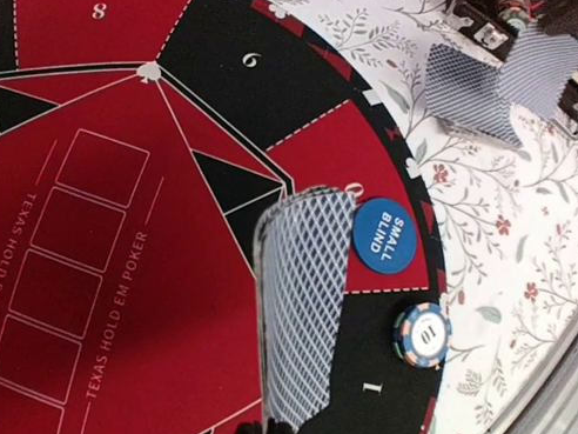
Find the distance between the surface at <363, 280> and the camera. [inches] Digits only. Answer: 9.4
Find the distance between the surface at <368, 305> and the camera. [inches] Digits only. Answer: 9.3
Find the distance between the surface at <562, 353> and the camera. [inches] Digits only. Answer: 11.6
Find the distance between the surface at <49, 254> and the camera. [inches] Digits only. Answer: 7.3
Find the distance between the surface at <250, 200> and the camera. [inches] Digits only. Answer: 9.0
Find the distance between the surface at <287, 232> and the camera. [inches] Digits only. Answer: 4.0
